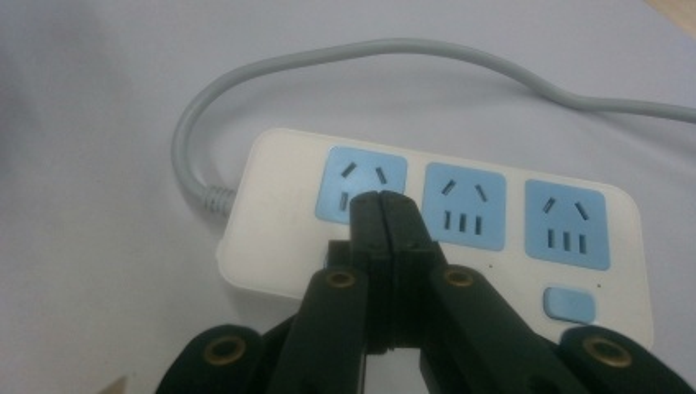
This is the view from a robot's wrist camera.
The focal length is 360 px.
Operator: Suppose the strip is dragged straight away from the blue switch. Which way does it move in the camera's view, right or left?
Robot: Left
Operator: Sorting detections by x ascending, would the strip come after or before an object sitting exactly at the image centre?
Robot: After
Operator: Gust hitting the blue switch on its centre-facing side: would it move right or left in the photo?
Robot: Right
